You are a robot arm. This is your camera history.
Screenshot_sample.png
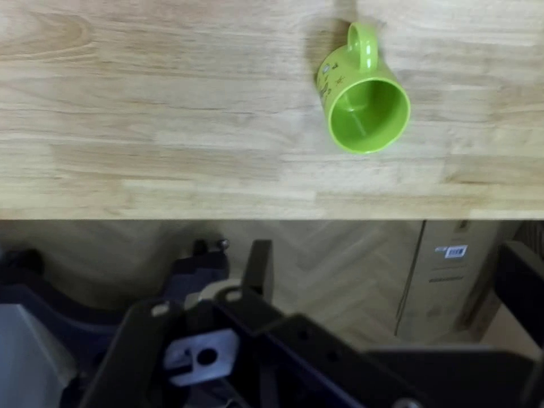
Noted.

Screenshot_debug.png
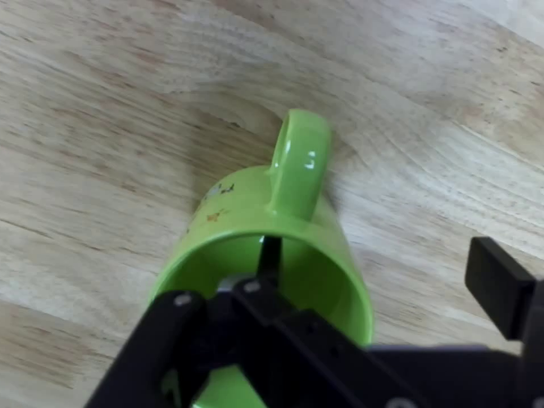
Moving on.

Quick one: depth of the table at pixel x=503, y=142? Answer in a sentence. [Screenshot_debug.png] The depth is 22.4 centimeters.
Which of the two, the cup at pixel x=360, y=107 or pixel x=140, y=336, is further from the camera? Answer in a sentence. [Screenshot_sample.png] The cup at pixel x=360, y=107 is the farther one.
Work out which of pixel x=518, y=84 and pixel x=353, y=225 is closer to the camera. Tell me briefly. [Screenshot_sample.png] Closer: pixel x=518, y=84
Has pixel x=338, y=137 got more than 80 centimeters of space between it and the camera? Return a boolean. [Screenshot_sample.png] false
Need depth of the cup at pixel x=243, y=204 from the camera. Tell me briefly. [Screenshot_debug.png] Approximately 16.6 centimeters.
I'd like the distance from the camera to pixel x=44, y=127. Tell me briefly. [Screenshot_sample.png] Around 51.3 centimeters.
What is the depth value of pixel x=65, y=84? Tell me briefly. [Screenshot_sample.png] About 48.1 centimeters.
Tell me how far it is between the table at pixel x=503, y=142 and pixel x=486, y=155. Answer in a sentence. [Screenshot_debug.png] They're about 1.1 centimeters apart.
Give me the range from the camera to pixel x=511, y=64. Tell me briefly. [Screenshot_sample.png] 48.4 centimeters, roughly.
